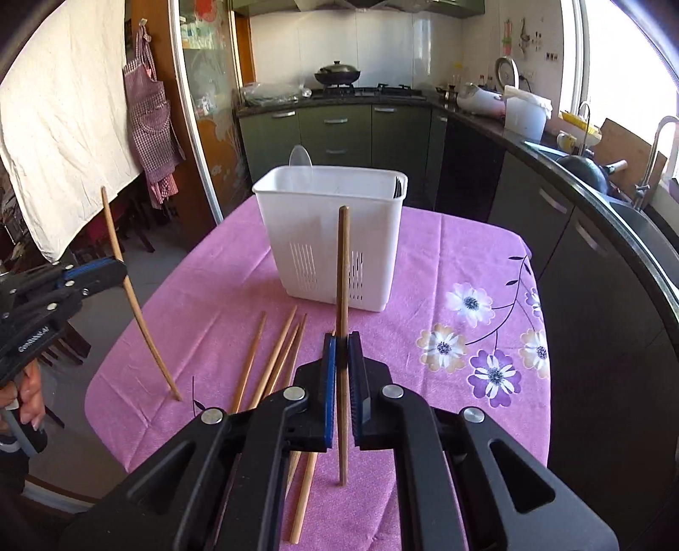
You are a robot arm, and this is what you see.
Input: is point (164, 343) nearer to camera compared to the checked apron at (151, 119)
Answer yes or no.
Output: yes
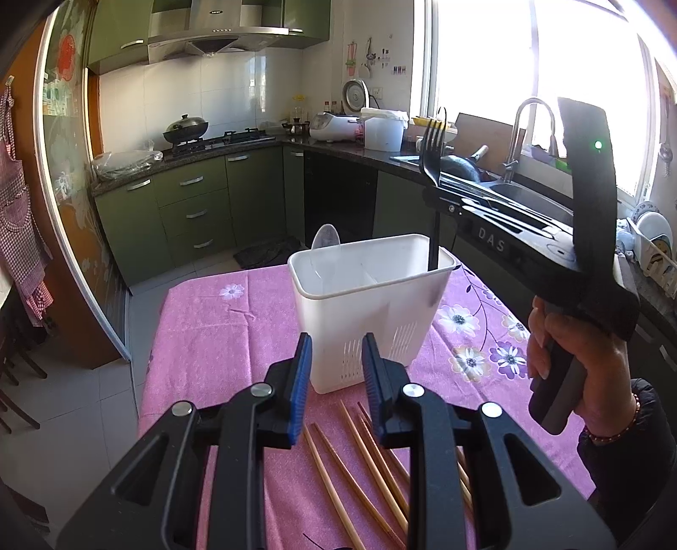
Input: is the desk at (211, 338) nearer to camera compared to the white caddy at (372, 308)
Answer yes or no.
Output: no
